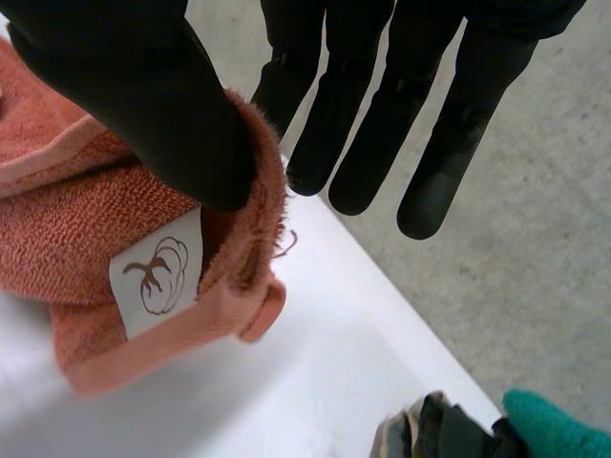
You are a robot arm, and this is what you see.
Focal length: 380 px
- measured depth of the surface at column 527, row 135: 21.2 inches
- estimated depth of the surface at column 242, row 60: 28.4 inches
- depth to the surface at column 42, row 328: 8.1 inches
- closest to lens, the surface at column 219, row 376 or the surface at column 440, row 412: the surface at column 219, row 376
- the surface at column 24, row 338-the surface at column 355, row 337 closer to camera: the surface at column 24, row 338
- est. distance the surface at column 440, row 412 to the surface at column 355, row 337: 5.0 inches
